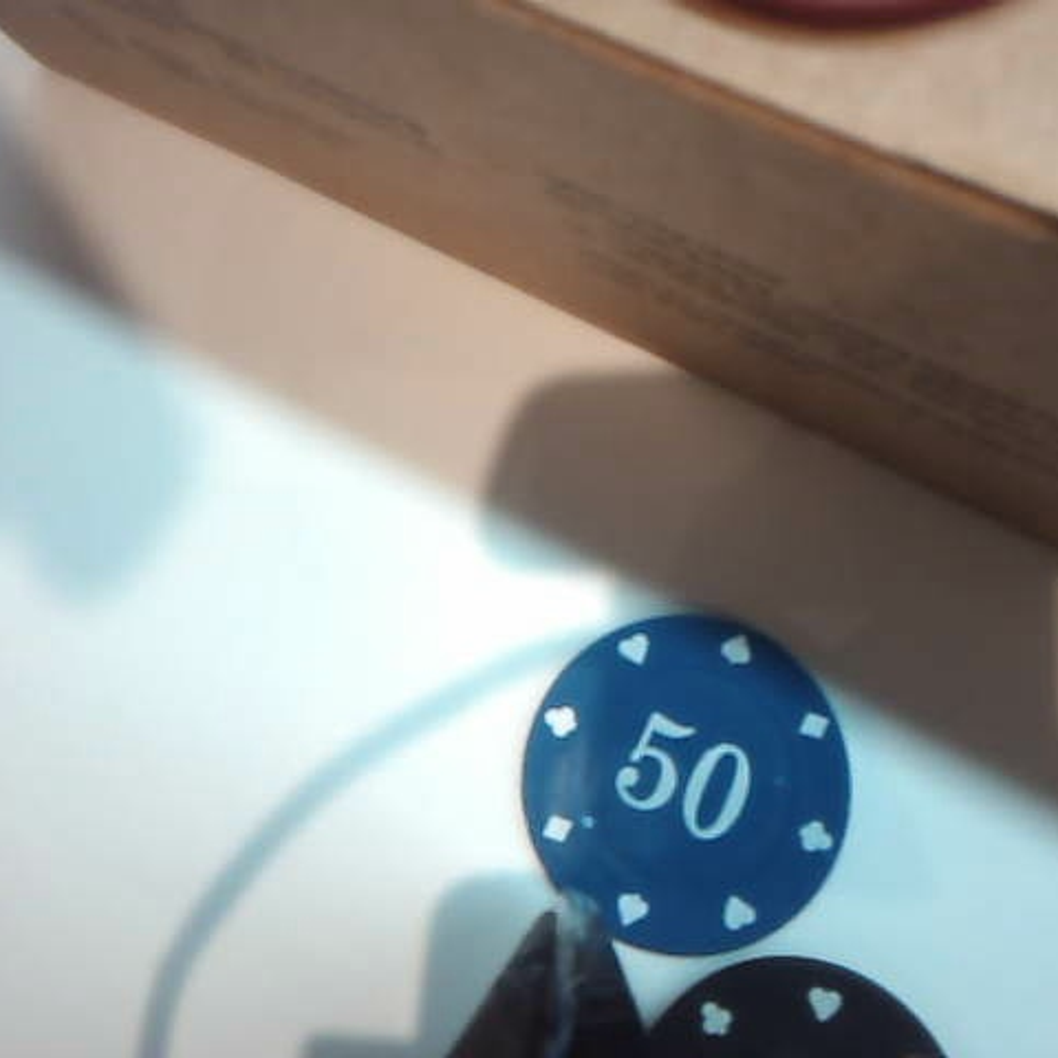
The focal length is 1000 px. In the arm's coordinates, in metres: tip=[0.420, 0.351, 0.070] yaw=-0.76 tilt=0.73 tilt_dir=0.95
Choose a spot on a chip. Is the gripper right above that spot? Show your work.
Chip: at (686, 776)
Going straight down, the gripper lands at: (615, 874)
Gap right in the picture ≈ 0.008 m
Gap up in the picture ≈ 0.010 m
Picture right, in the arm's axes = (cos(yaw), sin(yaw)) = (cos(-0.76), sin(-0.76)) = (0.725, -0.689)
Picture up, in the arm's axes = (-sin(yaw), cos(yaw)) = (0.689, 0.725)
Move = gap right × picture right + gap up × picture up = 0.008 × (0.725, -0.689) + 0.010 × (0.689, 0.725) = (0.013, 0.002) m
Goal = tip + move = (0.420, 0.351) + (0.013, 0.002) = (0.433, 0.353) m
Distance to move = √(0.013² + 0.002²) = 0.013 m
Lined up (within 0.02 m)? 0.013 < 0.02, so yes
